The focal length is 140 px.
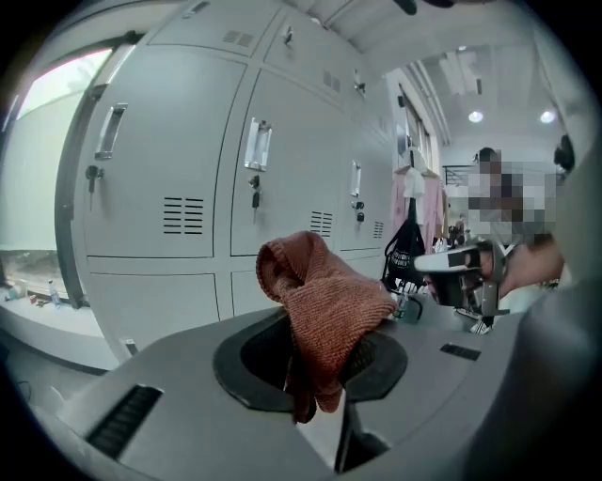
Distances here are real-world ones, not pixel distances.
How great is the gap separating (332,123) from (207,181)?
352 millimetres

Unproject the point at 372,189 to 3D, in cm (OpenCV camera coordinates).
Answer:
(23.6, -17.0, 43.4)

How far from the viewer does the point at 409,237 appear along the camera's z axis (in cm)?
102.7

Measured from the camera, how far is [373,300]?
7.7 cm

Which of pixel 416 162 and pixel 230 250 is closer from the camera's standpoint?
pixel 230 250

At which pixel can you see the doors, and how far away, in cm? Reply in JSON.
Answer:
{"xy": [180, 178], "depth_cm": 18.1}

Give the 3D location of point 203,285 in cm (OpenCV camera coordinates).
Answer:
(-17.8, 8.2, 21.9)

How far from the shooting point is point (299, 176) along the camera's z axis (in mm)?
292

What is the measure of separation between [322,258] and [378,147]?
567mm

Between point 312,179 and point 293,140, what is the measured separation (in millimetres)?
98

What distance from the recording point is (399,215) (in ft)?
4.38

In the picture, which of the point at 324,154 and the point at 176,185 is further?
the point at 324,154

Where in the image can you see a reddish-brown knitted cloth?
[324, 306]

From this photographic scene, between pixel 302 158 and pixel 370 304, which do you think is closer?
pixel 370 304

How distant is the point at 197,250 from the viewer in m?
0.21

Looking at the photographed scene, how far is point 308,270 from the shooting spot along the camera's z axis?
4.02 inches

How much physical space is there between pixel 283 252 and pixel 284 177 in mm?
223

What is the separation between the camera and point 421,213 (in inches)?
40.38

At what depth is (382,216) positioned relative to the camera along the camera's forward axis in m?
0.48
